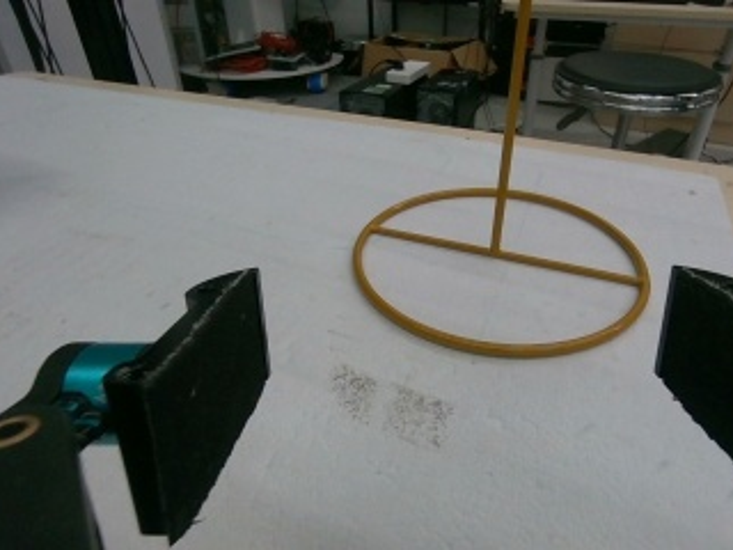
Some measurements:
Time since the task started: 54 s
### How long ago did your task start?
54 seconds ago

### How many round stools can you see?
I can see one round stool.

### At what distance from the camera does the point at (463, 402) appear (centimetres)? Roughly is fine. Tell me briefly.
About 19 cm from the camera.

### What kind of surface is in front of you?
A white tabletop

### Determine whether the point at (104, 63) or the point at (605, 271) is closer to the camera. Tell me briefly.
The point at (605, 271) is nearer the lens.

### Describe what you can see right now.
My two black gripper fingers are open over a white table holding a yellow-brown round wire base with an upright rod, with a stool and assorted equipment in the background.

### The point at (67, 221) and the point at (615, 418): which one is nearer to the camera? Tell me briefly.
The point at (615, 418) is closer to the camera.

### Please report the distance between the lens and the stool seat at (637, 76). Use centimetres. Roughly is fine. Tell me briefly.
89 cm, roughly.

